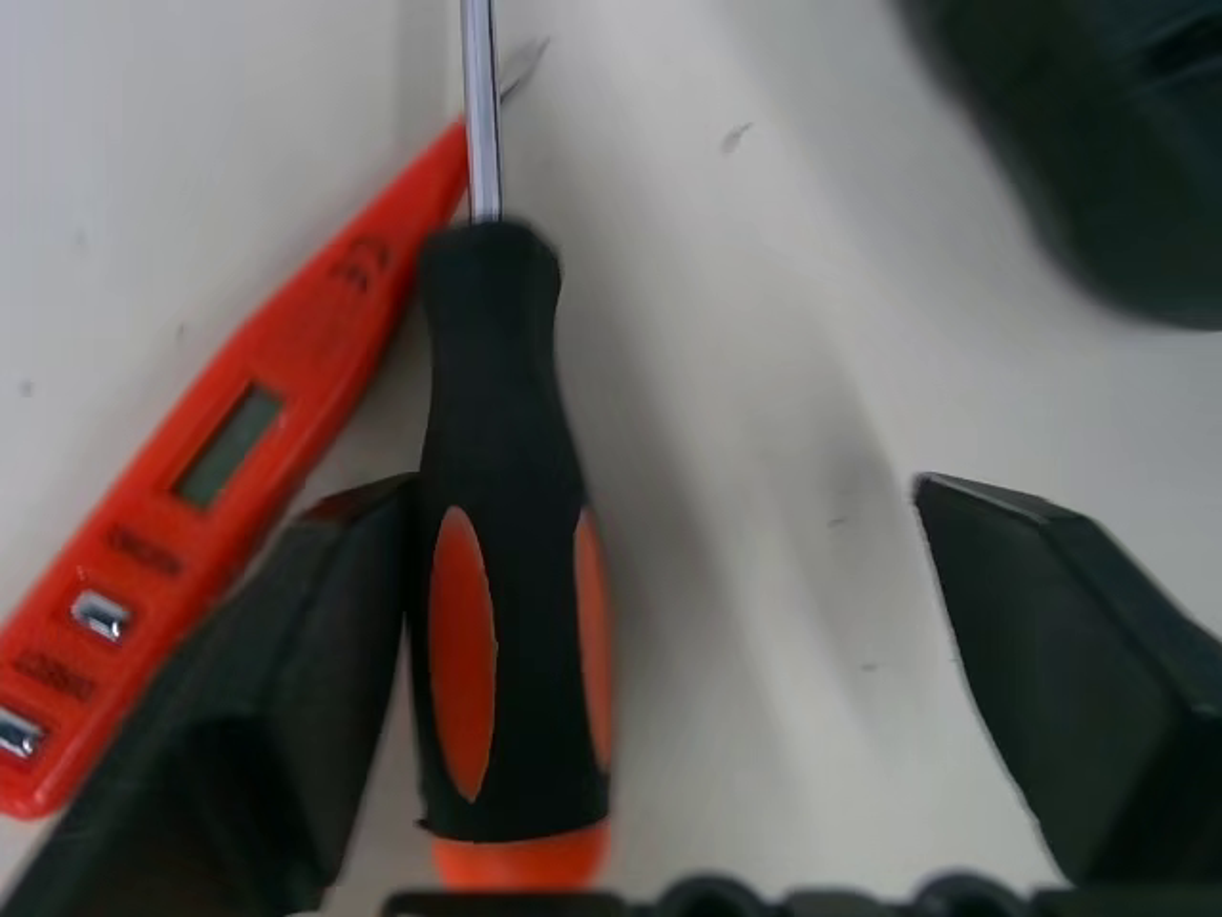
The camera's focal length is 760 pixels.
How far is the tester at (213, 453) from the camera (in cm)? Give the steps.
Physical size: about 1.8 cm
Edge pixels: (166, 417), (283, 507)
Apparent size = sqrt((283 - 166)^2 + (507 - 417)^2) = 148 px
Distance from the camera = focal length * physical size / apparent size = 760 * 1.8 / 148 = 9.2 cm
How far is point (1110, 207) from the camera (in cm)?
11.7
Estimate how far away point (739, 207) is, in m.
0.120
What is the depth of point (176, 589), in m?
0.089
